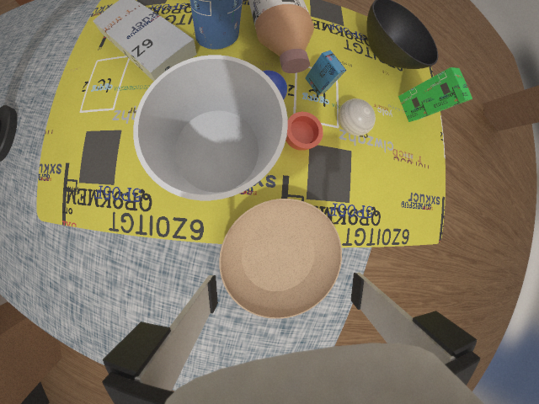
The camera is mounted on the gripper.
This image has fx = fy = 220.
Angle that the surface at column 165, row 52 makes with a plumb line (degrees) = 89
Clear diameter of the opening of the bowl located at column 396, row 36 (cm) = 12
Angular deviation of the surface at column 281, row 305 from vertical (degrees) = 45
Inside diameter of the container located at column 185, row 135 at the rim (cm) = 9
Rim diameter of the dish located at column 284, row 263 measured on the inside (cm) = 12
